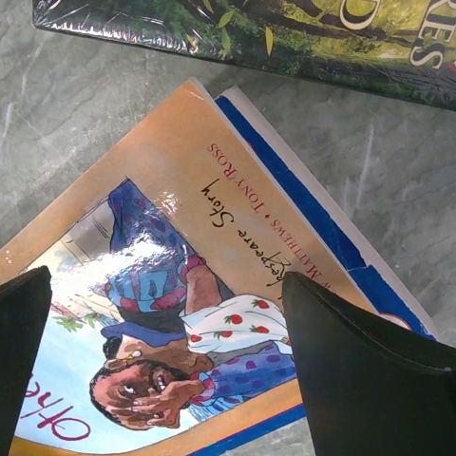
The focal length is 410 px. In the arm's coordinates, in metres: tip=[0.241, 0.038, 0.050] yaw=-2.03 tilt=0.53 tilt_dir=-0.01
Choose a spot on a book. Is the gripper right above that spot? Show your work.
Book: at (168, 241)
Spot straight below the gripper: (171, 266)
Error right in the picture: about -0.001 m
Error up in the picture: about 0.011 m
Picture right, in the arm's axes = (cos(yaw), sin(yaw)) = (cos(-2.03), sin(-2.03)) = (-0.443, -0.896)
Picture up, in the arm's axes = (-sin(yaw), cos(yaw)) = (0.896, -0.443)
Move = error right * picture right + error up * picture up = -0.001 * (-0.443, -0.896) + 0.011 * (0.896, -0.443) = (0.010, -0.004) m
Target = tip + move = (0.241, 0.038) + (0.010, -0.004) = (0.251, 0.034) m
Length of the move = sqrt(0.010^2 + (-0.004)^2) = 0.011 m
Lined up (within 0.02 m)? 0.011 < 0.02, so yes
